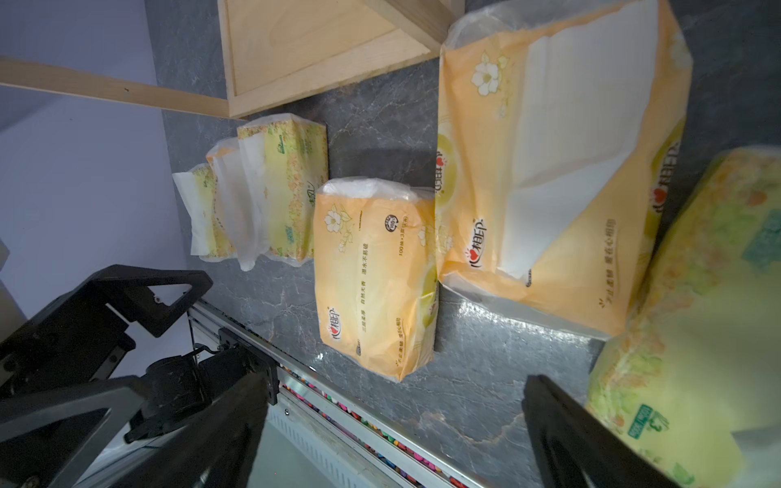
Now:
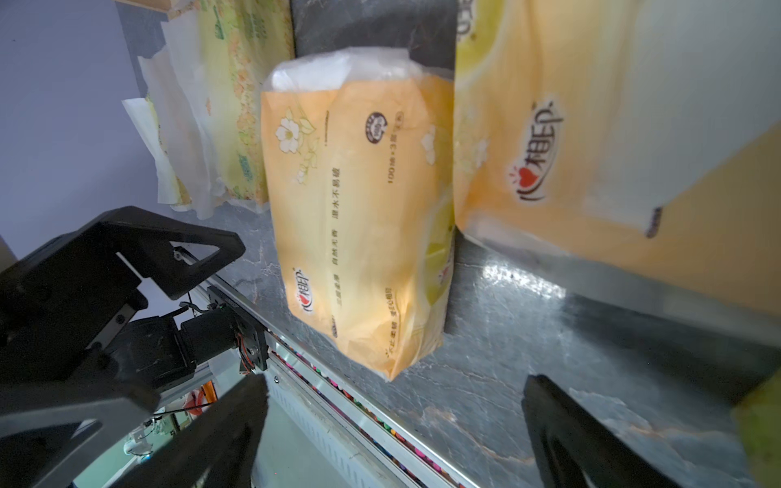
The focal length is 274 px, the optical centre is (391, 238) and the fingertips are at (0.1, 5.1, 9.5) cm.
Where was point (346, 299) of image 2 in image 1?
[369, 327]
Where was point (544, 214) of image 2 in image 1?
[482, 274]
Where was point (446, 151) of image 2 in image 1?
[430, 239]
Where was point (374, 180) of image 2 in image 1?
[390, 252]
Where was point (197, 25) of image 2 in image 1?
[263, 141]
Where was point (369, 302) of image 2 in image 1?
[385, 328]
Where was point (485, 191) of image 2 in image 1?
[452, 261]
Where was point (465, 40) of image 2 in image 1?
[439, 192]
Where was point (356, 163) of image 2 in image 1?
[378, 242]
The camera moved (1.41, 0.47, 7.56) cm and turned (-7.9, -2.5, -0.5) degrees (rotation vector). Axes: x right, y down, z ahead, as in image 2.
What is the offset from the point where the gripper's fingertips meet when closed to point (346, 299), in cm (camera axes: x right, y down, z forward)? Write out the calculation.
In image 1: (369, 327)
Lens distortion: small
Without the rotation = (369, 327) rotated by (7.9, 2.5, 0.5) degrees = (381, 286)
Disparity in x = 381 - 346 = 35 px
Pixels from centre = 381 - 391 = -10 px
Depth = (focal length * move right - pixels from centre * move ahead) / disparity = (274 * 1.41 - (-10) * 7.56) / 35 = (386.34 - (-75.6)) / 35 = 461.94 / 35 = 13.2 cm
Right of the camera = (x - centre x) * depth / focal length = (346 - 391) * 13.2 / 274 = -2.2 cm
Down from the camera = (y - centre y) * depth / focal length = (299 - 238) * 13.2 / 274 = 2.9 cm
Offset = (right, down, depth) - fingertips = (-2.2, 2.9, 13.2) - (0.1, 5.1, 9.5) = (-2.3, -2.2, 3.7) cm
If I closed now, would that point be between the fingertips? no
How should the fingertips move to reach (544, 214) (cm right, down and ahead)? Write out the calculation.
In image 1: (482, 274)
Lens distortion: small
Without the rotation = (482, 274) rotated by (7.9, 2.5, 0.5) degrees = (494, 237)
Disparity in x = 494 - 544 = -50 px
Pixels from centre = 494 - 391 = 103 px
Depth = (focal length * move right - pixels from centre * move ahead) / disparity = (274 * 1.41 - 103 * 7.56) / (-50) = (386.34 - 778.68) / (-50) = -392.34 / (-50) = 7.8 cm
Right of the camera = (x - centre x) * depth / focal length = (544 - 391) * 7.8 / 274 = 4.4 cm
Down from the camera = (y - centre y) * depth / focal length = (214 - 238) * 7.8 / 274 = -0.7 cm
Offset = (right, down, depth) - fingertips = (4.4, -0.7, 7.8) - (0.1, 5.1, 9.5) = (4.3, -5.8, -1.7) cm
If I closed now, would that point be between the fingertips? no
